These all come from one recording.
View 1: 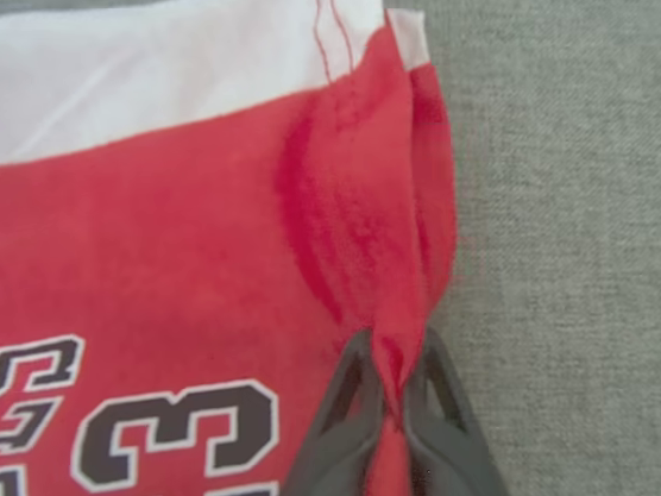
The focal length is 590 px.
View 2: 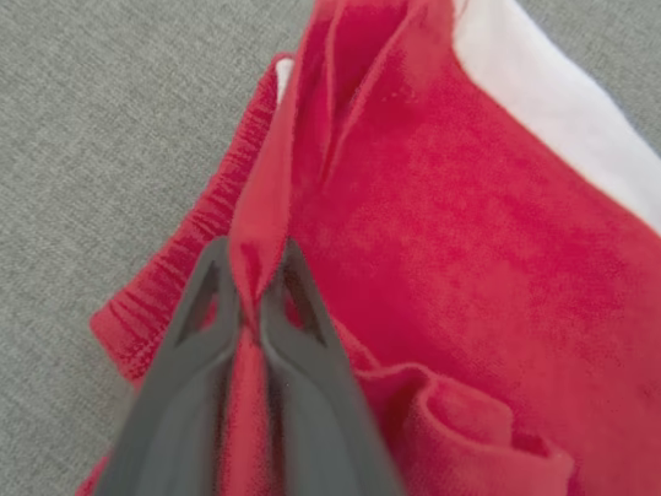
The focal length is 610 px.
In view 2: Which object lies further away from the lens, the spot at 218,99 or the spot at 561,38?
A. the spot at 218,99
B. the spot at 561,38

B

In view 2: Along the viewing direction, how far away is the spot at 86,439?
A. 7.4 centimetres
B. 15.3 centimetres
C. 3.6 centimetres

B

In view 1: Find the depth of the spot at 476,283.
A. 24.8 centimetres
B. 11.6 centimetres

B

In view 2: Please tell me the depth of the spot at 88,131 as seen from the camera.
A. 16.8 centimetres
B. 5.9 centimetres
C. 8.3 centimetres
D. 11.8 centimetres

A

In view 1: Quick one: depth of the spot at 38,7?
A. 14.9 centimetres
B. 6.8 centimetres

A

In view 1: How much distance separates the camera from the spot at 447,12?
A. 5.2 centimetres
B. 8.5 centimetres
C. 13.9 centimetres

C

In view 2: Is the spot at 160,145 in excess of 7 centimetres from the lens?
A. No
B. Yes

B

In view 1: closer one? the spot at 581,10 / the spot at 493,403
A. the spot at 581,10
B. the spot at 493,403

B

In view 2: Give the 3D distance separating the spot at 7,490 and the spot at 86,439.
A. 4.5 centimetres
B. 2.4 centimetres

B

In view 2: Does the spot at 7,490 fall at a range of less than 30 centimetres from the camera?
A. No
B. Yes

B

